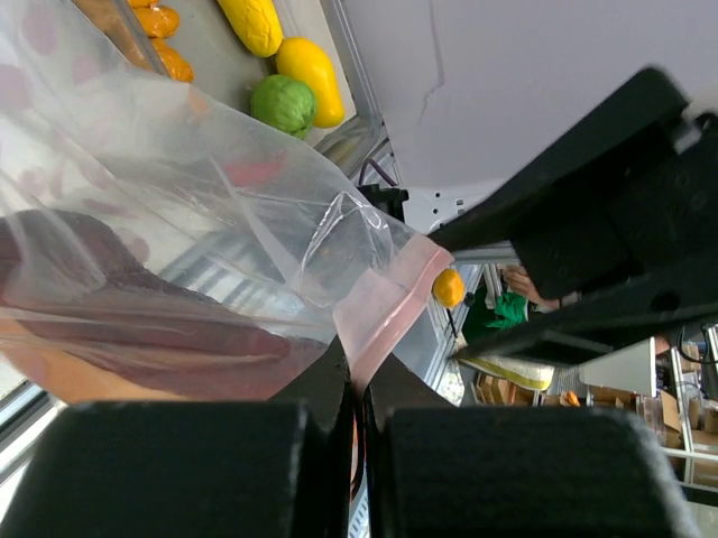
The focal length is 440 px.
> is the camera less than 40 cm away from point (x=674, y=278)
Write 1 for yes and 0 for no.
1
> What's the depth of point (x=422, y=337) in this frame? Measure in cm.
91.9
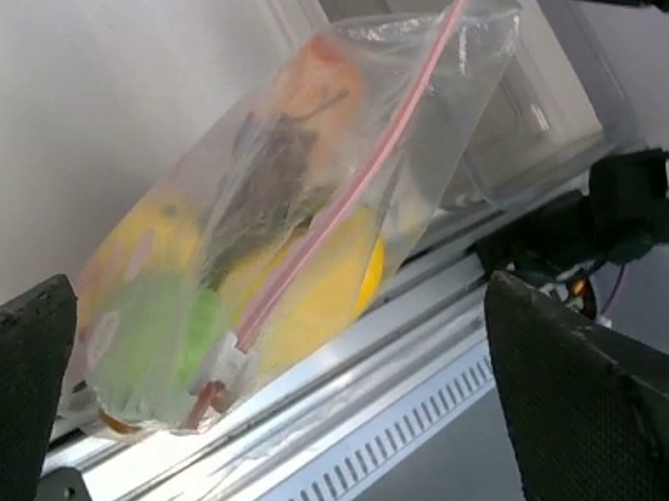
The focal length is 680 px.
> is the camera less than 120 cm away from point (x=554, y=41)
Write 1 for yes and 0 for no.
1
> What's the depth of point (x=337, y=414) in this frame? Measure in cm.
51.8
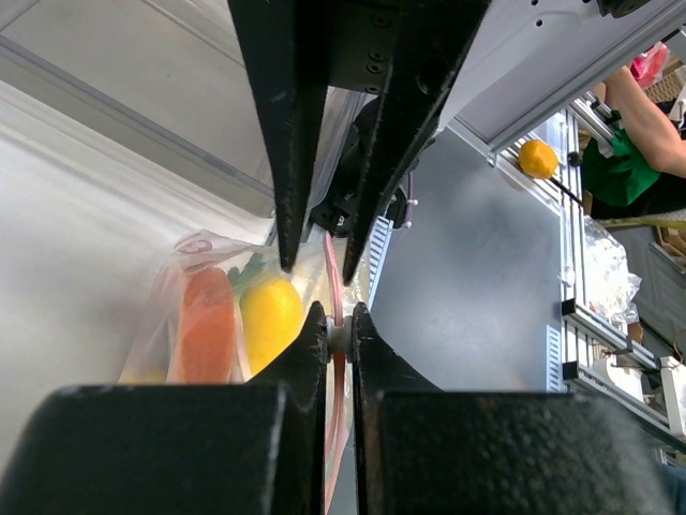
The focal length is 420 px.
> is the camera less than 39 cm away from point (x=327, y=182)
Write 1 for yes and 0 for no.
0
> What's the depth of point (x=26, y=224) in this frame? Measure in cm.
37.0
